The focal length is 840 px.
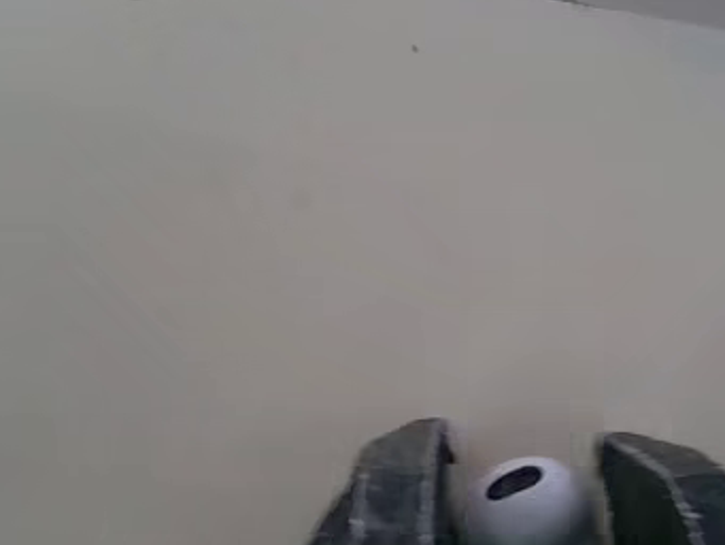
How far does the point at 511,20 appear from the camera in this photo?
15.1 centimetres

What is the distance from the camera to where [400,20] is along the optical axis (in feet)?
0.503

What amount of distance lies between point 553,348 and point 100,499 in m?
0.057

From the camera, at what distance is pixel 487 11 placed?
15.3 centimetres

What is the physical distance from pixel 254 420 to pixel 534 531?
0.037m

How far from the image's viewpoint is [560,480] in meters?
0.085

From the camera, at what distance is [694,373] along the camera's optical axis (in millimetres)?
100

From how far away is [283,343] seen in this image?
0.359ft

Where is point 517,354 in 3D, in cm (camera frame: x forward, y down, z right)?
(10.5, 1.0, 2.0)

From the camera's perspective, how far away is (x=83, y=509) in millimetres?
97

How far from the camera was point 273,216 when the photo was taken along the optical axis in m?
0.124

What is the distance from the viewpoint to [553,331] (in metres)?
0.106

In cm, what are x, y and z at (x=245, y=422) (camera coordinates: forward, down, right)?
(10.2, 1.8, -1.4)

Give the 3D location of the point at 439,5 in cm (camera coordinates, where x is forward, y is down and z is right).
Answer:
(15.5, -4.8, 1.4)
